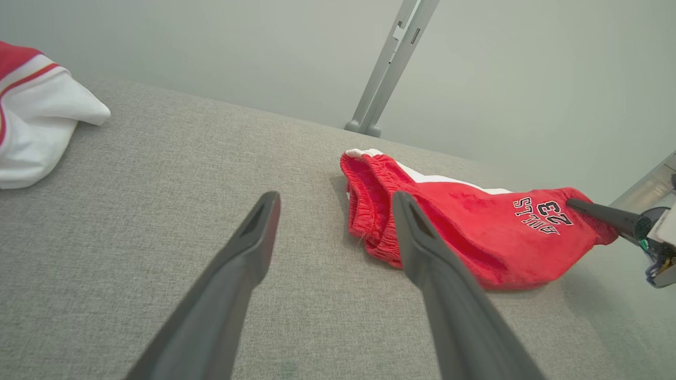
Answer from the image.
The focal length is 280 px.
As the crow flies, the spot at <558, 8> to the grey metal post at <391, 62> is 418 mm.
As the crow flies, the spot at <68, 122> to the spot at <347, 87> is 584 mm.
Depth-wise, the spot at <347, 87> exceeds the spot at <68, 122> by 486 mm.
The camera sees the grey metal post at <391, 62> at a depth of 692 mm.
Along the camera's viewing axis, the spot at <558, 8> is 661 mm out.
Out of the spot at <477, 316> and the spot at <238, 136>, closest to the camera is the spot at <477, 316>.
